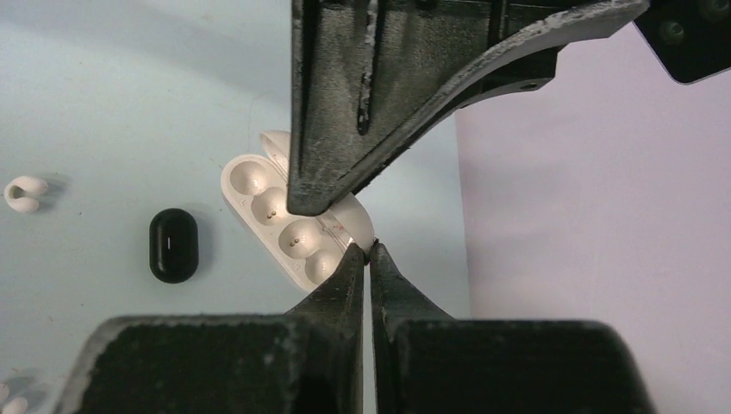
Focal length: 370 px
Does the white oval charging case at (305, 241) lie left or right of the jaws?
left

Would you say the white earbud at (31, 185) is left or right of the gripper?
left

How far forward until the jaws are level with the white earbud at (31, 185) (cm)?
11.0 cm

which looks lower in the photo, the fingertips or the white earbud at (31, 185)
the fingertips

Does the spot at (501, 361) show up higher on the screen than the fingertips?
no

